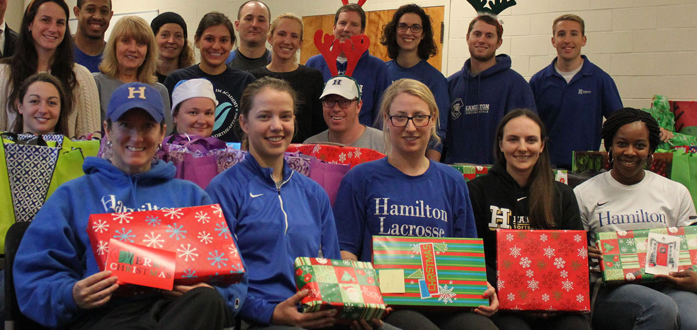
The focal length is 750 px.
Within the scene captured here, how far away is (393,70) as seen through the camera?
442 centimetres

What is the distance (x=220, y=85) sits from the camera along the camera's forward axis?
3793 mm

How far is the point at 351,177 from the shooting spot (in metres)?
2.82

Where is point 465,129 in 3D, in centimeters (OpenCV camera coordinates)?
(70, -22, 456)

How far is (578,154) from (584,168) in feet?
0.26

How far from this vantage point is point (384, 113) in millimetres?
2968

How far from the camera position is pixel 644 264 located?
3002 millimetres

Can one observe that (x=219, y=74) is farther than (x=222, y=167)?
Yes

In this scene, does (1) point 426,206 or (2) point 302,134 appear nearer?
(1) point 426,206

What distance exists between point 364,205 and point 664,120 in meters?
2.90

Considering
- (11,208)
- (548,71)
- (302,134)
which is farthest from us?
(548,71)

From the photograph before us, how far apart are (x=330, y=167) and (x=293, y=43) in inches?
56.3

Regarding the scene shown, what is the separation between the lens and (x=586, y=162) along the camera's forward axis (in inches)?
154

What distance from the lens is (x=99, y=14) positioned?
4215 mm

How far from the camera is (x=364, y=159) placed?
3107 mm

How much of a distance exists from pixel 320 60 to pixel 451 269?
224cm

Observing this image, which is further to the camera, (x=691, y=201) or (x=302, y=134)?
(x=302, y=134)

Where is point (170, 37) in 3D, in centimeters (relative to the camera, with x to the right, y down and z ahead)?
(-105, -76, 439)

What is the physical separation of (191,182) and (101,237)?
1.61ft

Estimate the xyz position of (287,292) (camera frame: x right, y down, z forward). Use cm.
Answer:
(-19, 40, 233)

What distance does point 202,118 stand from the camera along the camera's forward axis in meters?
3.08

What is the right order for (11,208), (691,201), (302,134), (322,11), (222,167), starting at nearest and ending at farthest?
(11,208), (222,167), (691,201), (302,134), (322,11)

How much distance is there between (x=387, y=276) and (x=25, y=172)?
3.97ft
